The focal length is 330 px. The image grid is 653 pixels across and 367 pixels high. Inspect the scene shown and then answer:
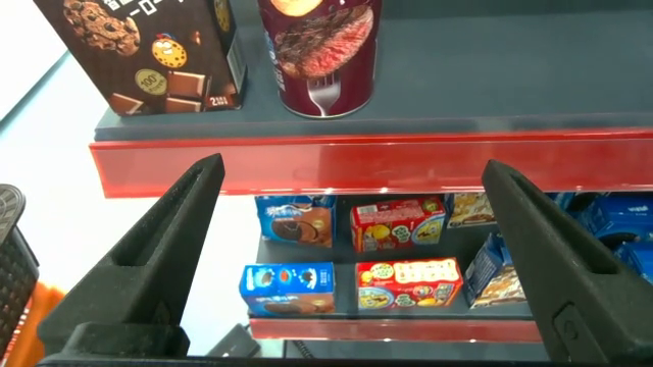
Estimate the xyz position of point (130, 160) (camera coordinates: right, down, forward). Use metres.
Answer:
(-0.130, -0.018, 0.219)

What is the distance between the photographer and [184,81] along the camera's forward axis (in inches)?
8.06

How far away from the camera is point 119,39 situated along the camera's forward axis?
0.183 metres

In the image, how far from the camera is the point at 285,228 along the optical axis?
0.591 meters

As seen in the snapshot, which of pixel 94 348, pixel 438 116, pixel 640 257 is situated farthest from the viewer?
pixel 640 257

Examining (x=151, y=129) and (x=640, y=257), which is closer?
(x=151, y=129)

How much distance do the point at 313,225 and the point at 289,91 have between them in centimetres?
39.0

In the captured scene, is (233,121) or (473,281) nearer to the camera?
(233,121)

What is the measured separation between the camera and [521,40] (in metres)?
0.258

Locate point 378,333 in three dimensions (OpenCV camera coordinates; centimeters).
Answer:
(8.8, 24.5, 55.0)

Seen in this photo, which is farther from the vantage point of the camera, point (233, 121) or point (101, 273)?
point (233, 121)

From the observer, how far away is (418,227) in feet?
1.823

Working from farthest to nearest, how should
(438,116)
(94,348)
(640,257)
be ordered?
1. (640,257)
2. (438,116)
3. (94,348)

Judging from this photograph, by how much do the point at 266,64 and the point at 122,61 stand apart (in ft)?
0.316

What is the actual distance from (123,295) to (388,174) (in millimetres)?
172

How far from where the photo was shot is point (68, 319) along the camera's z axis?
66 millimetres

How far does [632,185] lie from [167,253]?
27.4 cm

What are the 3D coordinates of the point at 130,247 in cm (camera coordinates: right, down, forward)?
(-4.9, 1.5, 8.3)

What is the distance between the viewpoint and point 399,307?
1.738 ft

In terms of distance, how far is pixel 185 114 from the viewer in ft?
0.727

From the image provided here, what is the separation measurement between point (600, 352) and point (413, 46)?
0.238 metres

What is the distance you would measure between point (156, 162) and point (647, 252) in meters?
0.628

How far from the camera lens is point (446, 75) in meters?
0.235
